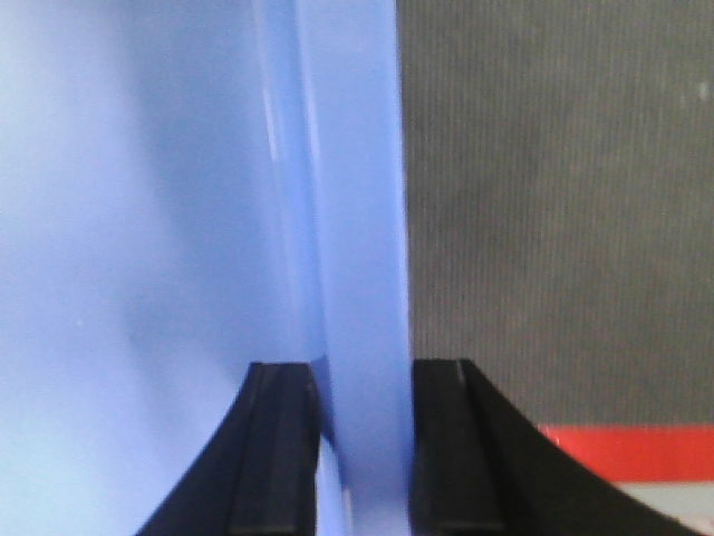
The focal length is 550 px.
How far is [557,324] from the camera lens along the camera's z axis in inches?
9.06

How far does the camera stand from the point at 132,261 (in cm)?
14.1

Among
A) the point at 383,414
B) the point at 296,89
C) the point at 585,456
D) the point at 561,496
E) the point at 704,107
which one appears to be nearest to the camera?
the point at 561,496

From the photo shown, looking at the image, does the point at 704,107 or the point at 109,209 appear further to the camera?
the point at 704,107

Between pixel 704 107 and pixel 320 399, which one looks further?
pixel 704 107

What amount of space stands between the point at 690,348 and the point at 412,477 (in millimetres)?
185

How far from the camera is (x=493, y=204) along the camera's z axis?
0.719 feet

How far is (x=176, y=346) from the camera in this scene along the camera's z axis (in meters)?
0.15

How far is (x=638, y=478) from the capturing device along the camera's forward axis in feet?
0.86

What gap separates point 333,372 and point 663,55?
0.18 meters

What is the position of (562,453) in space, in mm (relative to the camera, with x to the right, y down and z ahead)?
(29, 28, 77)

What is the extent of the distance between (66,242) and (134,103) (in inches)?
1.53

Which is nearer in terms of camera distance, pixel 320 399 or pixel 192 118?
pixel 320 399

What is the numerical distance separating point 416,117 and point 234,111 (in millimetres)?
97

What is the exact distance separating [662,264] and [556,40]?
0.320 ft

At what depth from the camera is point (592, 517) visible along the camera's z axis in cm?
6.4

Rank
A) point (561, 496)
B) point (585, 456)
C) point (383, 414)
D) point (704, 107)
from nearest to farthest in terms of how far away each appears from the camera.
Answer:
1. point (561, 496)
2. point (383, 414)
3. point (704, 107)
4. point (585, 456)

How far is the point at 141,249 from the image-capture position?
0.458 feet

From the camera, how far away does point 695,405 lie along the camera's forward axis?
23.5 centimetres

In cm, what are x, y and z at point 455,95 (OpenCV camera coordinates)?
(3.7, -5.8, 20.8)

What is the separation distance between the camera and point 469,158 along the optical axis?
8.44 inches

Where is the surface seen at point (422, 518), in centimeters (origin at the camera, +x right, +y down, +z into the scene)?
(1.0, 4.0, 8.2)

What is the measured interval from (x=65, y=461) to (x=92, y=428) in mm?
14
